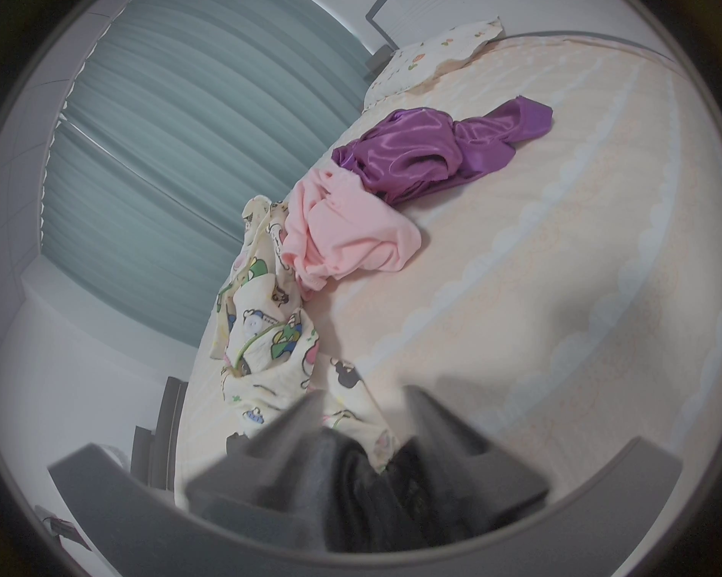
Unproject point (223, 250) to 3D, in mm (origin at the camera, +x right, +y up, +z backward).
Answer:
(-1158, 320, -1438)

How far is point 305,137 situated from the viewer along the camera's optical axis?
1125 millimetres

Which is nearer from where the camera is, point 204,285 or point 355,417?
point 355,417

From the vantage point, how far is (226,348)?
0.158 m

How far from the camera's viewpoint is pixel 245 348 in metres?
0.148

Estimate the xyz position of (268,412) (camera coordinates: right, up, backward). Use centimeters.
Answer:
(-7.1, -9.5, -12.7)

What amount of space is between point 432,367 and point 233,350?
0.162 meters

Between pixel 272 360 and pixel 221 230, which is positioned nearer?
pixel 272 360

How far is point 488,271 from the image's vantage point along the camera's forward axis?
0.115 m

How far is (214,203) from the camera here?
119.1 centimetres

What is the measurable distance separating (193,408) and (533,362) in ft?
2.932

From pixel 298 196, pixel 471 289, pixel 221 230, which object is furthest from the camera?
pixel 221 230

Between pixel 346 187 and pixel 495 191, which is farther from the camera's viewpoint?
pixel 346 187

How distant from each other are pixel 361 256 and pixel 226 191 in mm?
1562

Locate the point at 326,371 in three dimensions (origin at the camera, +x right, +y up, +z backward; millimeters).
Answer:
(-29, -71, -159)

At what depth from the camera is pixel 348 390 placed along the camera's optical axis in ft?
0.452

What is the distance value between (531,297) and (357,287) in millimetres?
149

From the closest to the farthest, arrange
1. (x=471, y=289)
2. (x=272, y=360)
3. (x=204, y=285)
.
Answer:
(x=471, y=289) < (x=272, y=360) < (x=204, y=285)

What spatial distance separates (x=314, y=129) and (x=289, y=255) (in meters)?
1.415

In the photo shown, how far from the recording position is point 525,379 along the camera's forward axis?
0.245 feet

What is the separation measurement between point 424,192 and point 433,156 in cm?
5.7

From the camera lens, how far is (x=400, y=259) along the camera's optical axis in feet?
0.533

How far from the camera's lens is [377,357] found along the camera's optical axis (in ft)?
0.472
